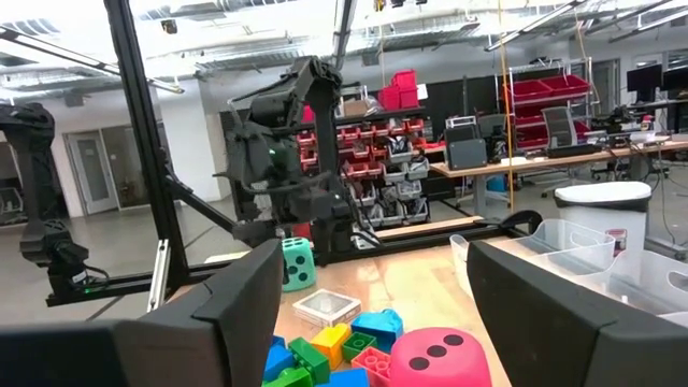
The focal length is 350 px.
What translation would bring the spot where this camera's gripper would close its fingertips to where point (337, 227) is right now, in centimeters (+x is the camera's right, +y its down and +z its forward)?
(-3.0, 5.0, 64.9)

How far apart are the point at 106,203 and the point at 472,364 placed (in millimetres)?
6156

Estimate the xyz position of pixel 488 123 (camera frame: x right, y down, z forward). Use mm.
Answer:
(1119, -569, 2716)

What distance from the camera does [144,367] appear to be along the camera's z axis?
42mm

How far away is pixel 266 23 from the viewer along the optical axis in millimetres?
4264

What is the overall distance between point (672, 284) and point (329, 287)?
0.471m

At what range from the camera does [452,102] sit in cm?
462.3

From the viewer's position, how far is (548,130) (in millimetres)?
4127

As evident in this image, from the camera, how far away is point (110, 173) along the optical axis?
5146 millimetres

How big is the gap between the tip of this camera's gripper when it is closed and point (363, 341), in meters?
0.344

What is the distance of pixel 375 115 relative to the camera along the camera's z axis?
7.418ft

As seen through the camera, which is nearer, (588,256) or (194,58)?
(588,256)

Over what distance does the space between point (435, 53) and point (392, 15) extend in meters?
0.966

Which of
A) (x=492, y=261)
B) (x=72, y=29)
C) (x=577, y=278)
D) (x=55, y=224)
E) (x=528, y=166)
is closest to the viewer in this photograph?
(x=492, y=261)

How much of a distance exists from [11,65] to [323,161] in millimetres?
5350

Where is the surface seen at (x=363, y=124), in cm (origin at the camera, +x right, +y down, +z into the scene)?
(12.0, -47.6, 231.5)

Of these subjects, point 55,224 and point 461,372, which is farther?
point 55,224

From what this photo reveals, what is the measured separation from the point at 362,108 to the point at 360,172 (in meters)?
0.433

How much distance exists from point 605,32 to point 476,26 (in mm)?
1859

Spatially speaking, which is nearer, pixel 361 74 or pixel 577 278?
pixel 577 278

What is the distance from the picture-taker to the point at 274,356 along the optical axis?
0.398 meters

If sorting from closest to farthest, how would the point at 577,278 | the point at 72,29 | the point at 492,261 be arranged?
the point at 492,261
the point at 577,278
the point at 72,29

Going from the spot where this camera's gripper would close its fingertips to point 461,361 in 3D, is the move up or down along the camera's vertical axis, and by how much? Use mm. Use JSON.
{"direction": "down", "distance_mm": 112}

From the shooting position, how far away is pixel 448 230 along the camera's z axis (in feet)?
2.623

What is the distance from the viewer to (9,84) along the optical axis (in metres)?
4.537

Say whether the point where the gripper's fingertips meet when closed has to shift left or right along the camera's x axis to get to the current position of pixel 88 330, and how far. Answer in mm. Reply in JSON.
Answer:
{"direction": "left", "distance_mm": 37}

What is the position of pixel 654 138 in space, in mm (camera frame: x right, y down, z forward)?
(2105, -393, 2348)
